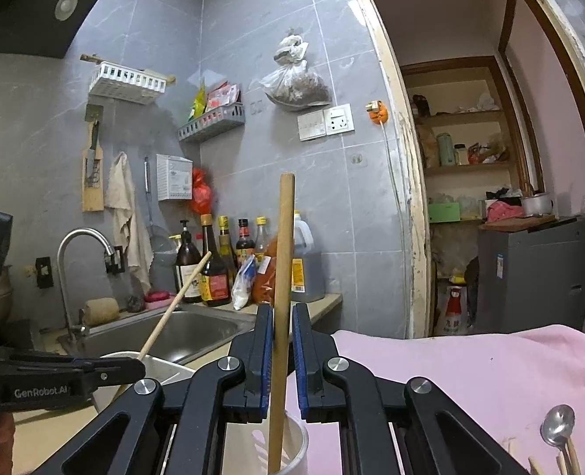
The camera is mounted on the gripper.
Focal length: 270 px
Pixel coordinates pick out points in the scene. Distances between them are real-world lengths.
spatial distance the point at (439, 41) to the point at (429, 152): 3 feet
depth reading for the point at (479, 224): 5 feet
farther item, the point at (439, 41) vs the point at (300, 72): the point at (439, 41)
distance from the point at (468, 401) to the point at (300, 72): 3 feet
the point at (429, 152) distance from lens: 6 feet
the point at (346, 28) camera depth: 2 feet
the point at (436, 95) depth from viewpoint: 6 feet
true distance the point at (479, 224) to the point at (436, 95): 3 feet
